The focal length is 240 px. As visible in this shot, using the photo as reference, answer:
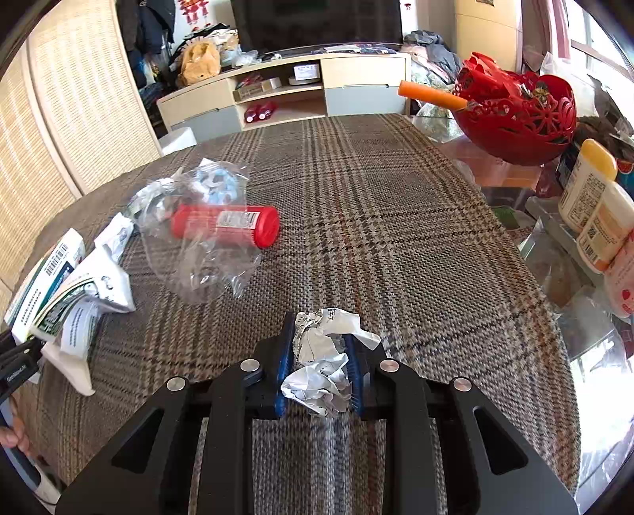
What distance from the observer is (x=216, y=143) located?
356 mm

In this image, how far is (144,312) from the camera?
0.156m

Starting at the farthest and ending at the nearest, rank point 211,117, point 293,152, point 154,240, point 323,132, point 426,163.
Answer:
point 211,117 → point 323,132 → point 293,152 → point 426,163 → point 154,240

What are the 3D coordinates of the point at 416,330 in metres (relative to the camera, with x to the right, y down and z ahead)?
(0.056, 0.039, 0.126)

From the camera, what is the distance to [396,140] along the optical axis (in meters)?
0.275

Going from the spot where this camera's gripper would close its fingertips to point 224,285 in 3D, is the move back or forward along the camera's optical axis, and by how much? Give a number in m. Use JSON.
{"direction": "forward", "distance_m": 0.034}

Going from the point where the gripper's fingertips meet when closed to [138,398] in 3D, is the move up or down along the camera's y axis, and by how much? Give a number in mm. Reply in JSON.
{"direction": "down", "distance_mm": 56}

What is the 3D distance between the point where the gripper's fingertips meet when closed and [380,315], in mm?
37

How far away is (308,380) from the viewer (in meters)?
0.080

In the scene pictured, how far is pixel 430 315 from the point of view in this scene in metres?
0.130

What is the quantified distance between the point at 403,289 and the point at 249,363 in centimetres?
10.4

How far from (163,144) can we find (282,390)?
1346mm

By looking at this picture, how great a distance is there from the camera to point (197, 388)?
0.220 ft

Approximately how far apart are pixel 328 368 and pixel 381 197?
160 millimetres

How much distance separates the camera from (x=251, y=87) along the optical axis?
1113mm

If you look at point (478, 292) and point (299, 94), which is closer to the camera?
point (478, 292)

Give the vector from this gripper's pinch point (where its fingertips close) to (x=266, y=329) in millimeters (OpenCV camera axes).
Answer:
(-31, 4, 10)

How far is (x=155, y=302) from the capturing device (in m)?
0.162

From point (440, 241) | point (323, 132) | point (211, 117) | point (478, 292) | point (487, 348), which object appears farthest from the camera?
point (211, 117)

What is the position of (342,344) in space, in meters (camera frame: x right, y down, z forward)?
(0.010, 0.033, 0.095)

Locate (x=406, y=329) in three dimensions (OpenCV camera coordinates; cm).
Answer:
(5.1, 3.8, 12.7)

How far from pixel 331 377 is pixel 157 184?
259mm

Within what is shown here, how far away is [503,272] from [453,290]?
0.156 feet

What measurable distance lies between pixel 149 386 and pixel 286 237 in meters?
0.150

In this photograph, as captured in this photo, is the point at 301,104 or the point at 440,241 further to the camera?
the point at 301,104

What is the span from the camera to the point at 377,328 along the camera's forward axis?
0.429 feet

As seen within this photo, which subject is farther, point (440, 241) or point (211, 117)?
point (211, 117)
